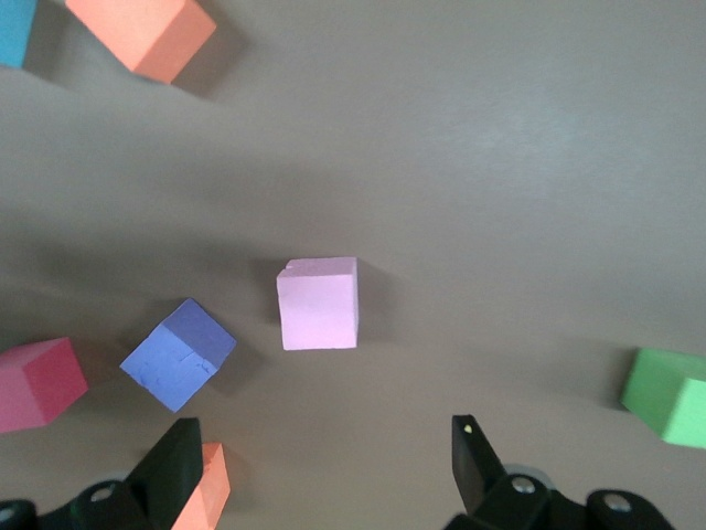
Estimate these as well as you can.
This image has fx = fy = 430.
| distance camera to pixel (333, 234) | 15 inches |
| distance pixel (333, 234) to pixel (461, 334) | 6 inches |
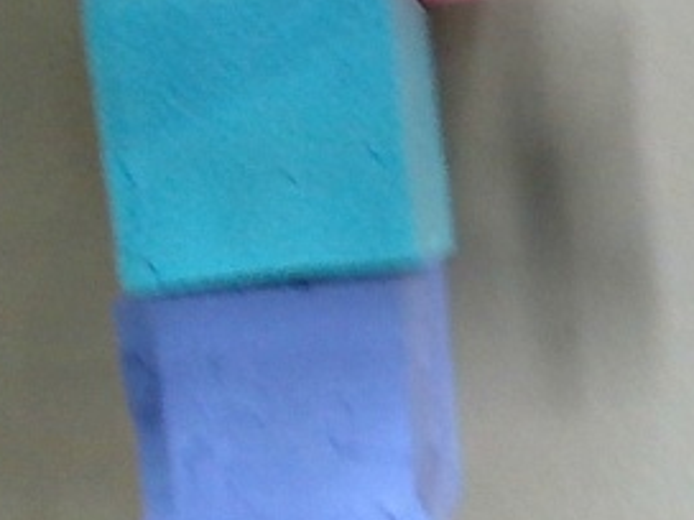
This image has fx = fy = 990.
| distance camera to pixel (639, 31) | 9 inches |
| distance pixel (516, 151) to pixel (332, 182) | 3 inches |
